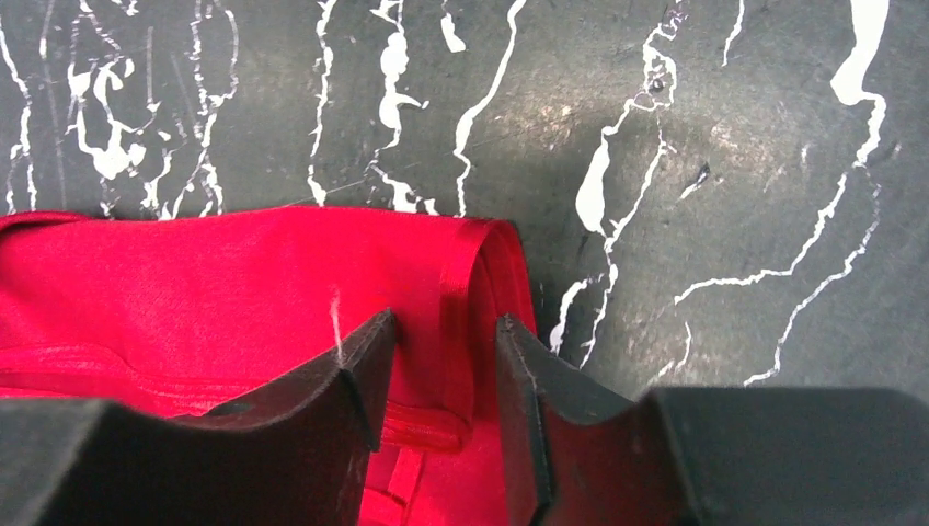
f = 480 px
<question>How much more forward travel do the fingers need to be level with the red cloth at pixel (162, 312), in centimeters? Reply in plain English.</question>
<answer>Measured along the approach axis, the fingertips are short of the red cloth at pixel (162, 312) by 1.6 centimeters.</answer>
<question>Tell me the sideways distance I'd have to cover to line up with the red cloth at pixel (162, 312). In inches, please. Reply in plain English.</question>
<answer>For the fingers to line up with the red cloth at pixel (162, 312), the hand should shift 4.0 inches to the left.</answer>
